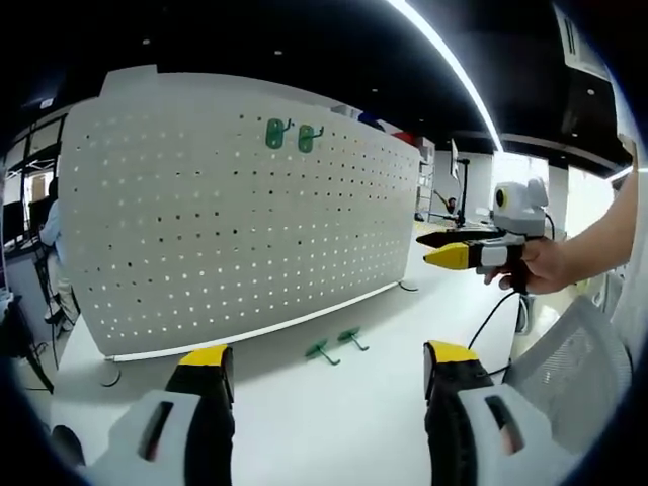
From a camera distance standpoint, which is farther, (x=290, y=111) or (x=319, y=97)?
(x=319, y=97)

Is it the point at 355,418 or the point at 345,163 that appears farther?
the point at 345,163

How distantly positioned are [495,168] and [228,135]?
6.023 metres

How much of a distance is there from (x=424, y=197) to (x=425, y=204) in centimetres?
14.9

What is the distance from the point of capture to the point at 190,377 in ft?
0.201

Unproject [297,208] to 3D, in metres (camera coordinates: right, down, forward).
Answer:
(-0.044, -0.060, 0.319)

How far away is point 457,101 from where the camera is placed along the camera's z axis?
259.7 centimetres

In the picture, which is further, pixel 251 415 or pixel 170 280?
pixel 170 280

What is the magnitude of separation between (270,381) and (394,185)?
0.444m

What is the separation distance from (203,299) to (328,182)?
264 millimetres

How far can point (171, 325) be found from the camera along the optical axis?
235 millimetres

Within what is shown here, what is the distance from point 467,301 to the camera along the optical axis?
1.551ft

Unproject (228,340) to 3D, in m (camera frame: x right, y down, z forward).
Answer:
(-0.159, 0.151, 0.298)

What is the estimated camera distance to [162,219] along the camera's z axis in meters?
0.203

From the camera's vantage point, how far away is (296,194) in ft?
1.019

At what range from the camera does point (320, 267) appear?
1.246ft

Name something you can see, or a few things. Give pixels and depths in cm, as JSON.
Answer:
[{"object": "white table", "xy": [353, 404], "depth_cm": 21.3}, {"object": "pegboard", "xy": [233, 224], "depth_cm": 26.5}]

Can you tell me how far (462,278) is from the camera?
62.0 cm
